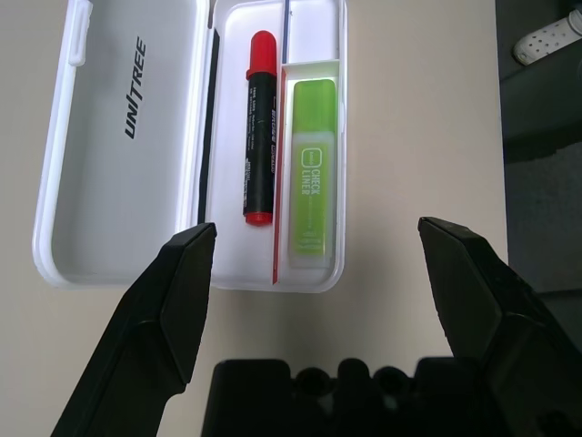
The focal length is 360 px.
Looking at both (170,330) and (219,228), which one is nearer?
(170,330)

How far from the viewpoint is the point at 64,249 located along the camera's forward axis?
13.5 centimetres

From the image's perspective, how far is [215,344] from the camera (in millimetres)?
204

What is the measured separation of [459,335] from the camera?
0.10 m

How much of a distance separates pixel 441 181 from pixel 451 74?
6.8 centimetres

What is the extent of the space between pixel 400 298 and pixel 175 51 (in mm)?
189

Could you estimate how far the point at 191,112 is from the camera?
0.22 m

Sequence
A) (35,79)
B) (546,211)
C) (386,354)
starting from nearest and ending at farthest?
(386,354)
(35,79)
(546,211)

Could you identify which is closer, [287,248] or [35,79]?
[287,248]

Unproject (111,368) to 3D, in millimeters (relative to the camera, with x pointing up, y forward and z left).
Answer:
(-29, 69, 35)

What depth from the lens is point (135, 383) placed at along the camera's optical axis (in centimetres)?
7.5

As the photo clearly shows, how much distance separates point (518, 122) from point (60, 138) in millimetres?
414

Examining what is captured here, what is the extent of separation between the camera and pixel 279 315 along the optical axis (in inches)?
7.92

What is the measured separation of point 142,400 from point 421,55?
229mm

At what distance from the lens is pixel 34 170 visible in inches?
9.80

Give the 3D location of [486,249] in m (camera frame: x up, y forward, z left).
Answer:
(-0.008, 0.095, -0.052)

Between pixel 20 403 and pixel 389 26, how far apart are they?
0.33 metres

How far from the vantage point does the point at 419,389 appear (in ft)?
0.21

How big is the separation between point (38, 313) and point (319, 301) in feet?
0.59

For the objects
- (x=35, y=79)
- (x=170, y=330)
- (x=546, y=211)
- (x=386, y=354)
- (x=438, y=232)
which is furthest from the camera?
(x=546, y=211)

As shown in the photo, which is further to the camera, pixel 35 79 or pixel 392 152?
pixel 35 79

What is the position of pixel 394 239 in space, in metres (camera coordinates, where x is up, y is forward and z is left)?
(-0.011, 0.199, -0.057)

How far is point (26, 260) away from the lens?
0.776ft
